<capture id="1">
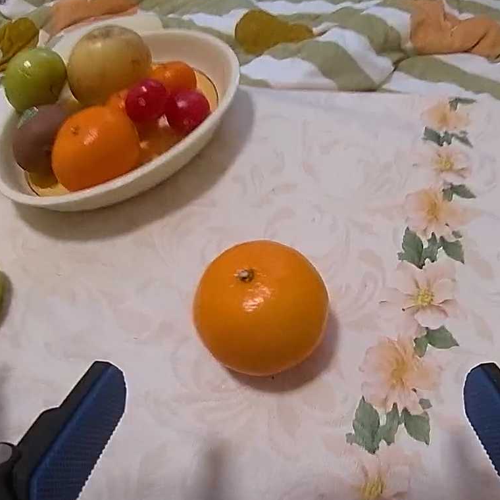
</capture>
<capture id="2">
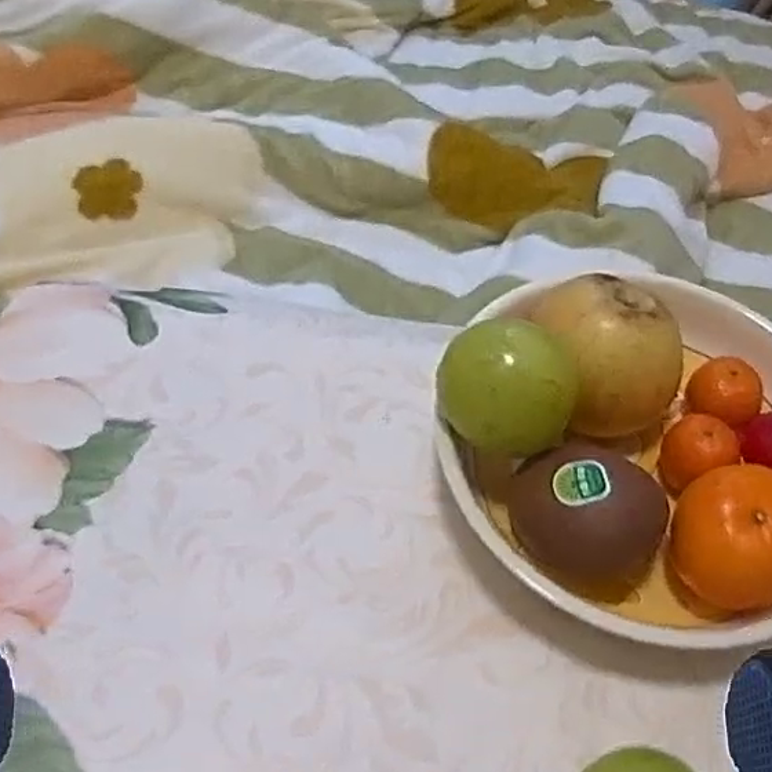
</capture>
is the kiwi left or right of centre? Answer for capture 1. left
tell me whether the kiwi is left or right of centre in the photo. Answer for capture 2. right
